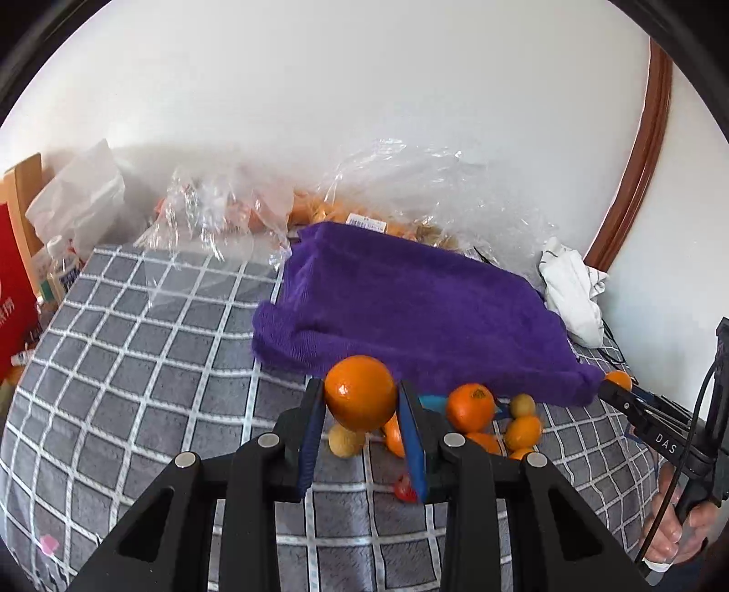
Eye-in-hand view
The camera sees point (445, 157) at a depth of 34 cm.
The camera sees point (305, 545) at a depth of 12 cm.
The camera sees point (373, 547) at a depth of 13 cm.
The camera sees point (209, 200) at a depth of 28 cm.
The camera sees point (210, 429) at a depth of 16 cm.
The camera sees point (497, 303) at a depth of 38 cm.
